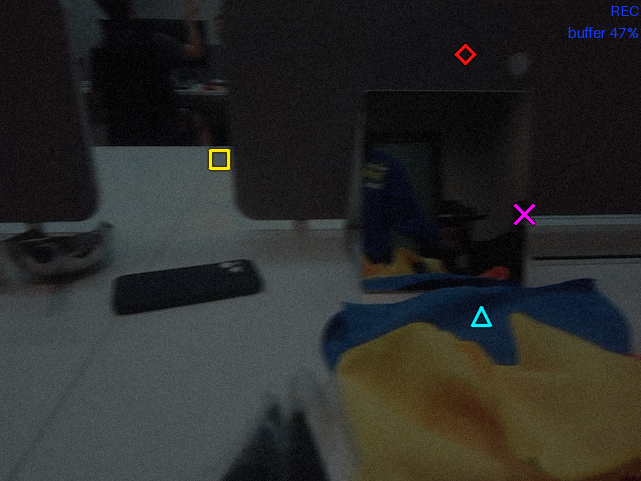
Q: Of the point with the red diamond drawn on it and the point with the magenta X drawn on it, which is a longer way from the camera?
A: the point with the red diamond drawn on it
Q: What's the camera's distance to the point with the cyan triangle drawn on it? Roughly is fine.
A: 47 centimetres
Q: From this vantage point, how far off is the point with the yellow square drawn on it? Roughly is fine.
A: 118 centimetres
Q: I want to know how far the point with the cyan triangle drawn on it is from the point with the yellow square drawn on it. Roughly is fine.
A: 88 centimetres
